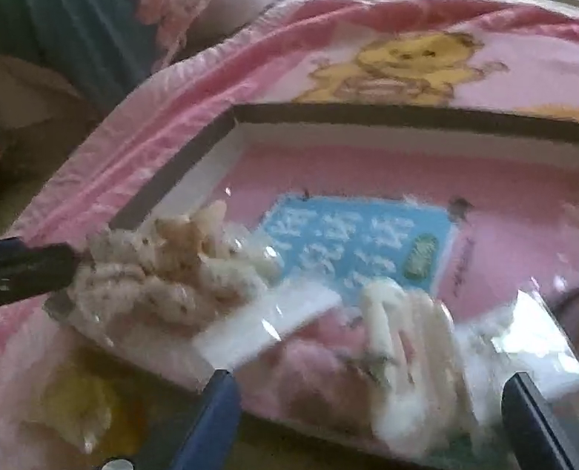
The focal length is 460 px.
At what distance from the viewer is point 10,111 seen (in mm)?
493

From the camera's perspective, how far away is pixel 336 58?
497 millimetres

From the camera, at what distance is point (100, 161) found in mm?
453

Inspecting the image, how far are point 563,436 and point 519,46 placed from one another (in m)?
0.472

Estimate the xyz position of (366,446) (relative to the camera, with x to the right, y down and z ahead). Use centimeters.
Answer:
(2.3, 6.9, 13.6)

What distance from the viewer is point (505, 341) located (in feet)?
0.491

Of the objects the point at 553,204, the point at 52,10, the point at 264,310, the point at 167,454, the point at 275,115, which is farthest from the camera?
the point at 52,10

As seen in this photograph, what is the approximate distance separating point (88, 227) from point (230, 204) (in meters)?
0.142

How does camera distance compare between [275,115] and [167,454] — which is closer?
[167,454]

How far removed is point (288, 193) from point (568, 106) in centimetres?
24.4

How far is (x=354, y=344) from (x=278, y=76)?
36.6cm

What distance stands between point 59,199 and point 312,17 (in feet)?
1.330

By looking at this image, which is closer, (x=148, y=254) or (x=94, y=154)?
(x=148, y=254)

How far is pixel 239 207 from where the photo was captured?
1.044ft

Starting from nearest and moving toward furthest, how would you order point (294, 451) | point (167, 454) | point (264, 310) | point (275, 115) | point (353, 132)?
point (167, 454), point (294, 451), point (264, 310), point (353, 132), point (275, 115)

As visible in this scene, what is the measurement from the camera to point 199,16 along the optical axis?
1.945 ft

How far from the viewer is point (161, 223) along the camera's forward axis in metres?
0.272

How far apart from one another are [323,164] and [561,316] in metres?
0.205

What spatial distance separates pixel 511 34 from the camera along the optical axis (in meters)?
0.450

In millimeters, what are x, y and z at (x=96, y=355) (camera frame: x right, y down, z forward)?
(-116, 67, 243)

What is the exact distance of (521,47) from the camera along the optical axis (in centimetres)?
42.0

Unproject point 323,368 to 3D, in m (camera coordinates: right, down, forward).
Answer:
(0.012, 0.050, 0.166)

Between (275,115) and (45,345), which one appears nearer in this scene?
(45,345)
